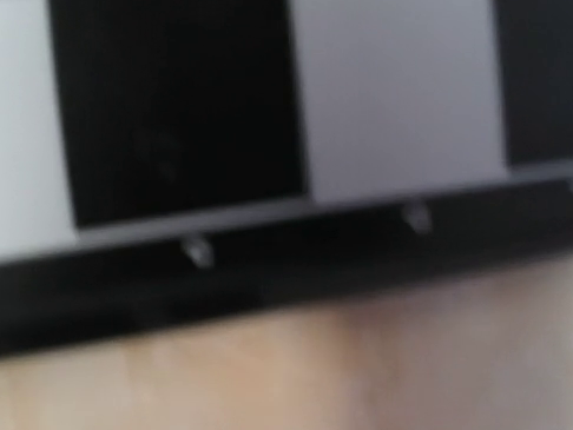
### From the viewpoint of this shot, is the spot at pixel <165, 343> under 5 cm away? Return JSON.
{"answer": false}

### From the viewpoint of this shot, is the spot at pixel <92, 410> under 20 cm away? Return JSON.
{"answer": true}

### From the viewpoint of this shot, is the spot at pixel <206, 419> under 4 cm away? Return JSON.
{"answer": false}

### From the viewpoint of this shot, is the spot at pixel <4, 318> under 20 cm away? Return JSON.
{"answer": true}

